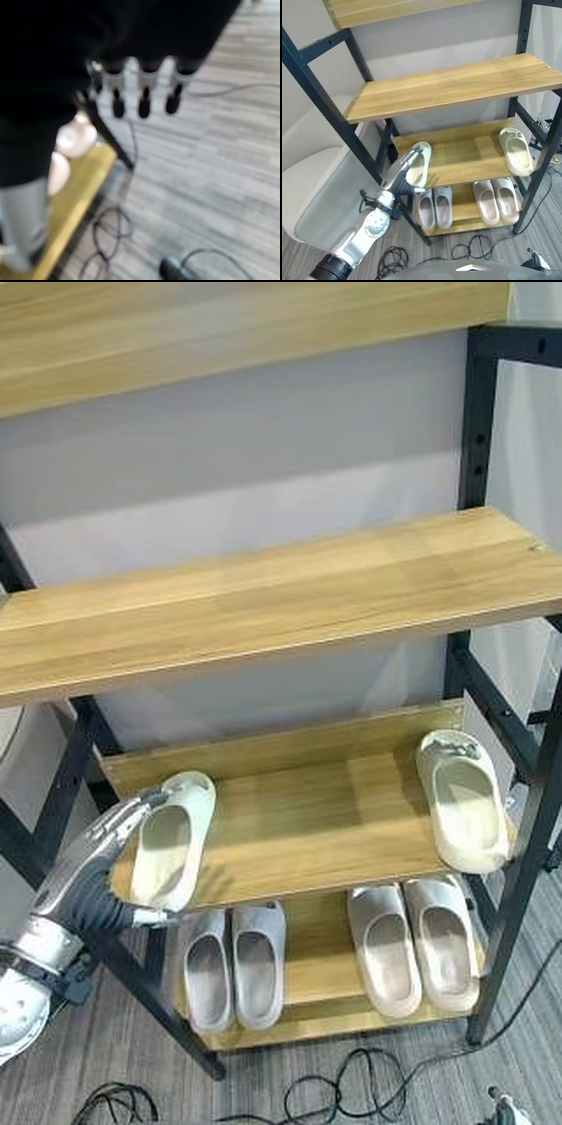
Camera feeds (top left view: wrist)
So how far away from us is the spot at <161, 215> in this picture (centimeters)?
59.1
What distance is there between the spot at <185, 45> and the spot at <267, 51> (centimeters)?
97.3
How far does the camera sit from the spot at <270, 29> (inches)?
34.9
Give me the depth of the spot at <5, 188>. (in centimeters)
6.0
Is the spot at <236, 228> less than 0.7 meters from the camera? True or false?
True.
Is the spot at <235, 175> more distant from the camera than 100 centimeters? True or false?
False.
